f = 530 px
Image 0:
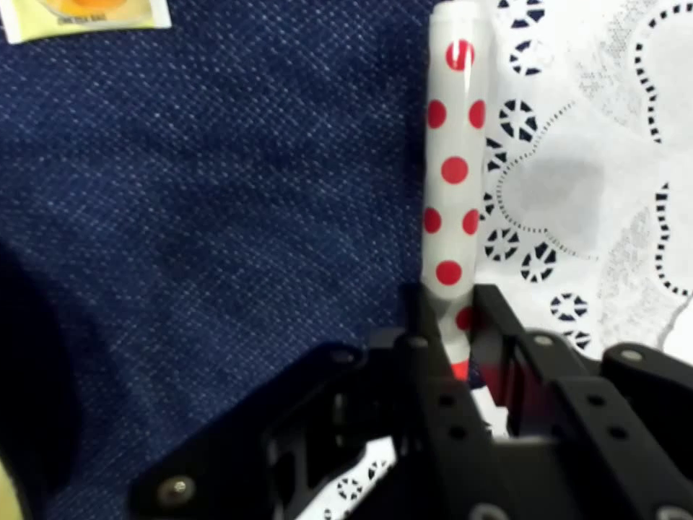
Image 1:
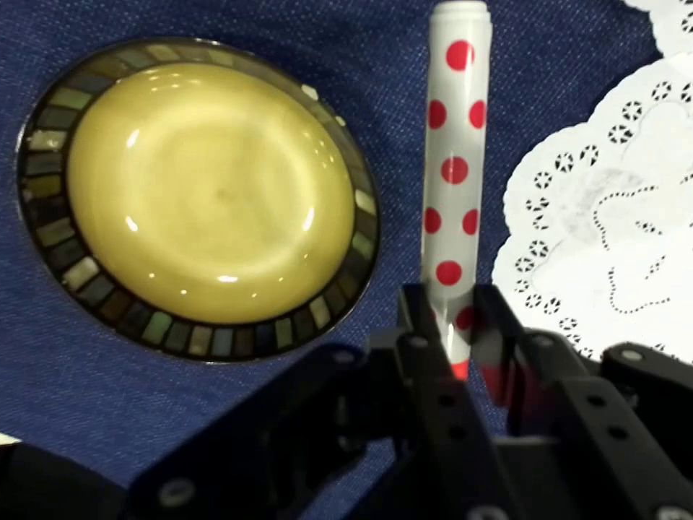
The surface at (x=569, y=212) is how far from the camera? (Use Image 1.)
35.1 cm
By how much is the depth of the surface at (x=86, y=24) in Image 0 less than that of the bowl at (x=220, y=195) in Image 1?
16.4 cm
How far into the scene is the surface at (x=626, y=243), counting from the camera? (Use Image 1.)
36.0 cm
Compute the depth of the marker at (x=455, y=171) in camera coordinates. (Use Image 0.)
15.2 cm
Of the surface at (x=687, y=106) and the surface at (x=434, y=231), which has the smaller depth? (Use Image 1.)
the surface at (x=434, y=231)
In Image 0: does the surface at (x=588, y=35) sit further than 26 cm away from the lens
no
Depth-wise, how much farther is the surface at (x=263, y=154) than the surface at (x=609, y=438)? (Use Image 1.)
23.6 cm
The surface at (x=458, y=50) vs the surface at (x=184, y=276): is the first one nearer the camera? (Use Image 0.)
yes
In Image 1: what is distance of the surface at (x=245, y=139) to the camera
31.8 cm
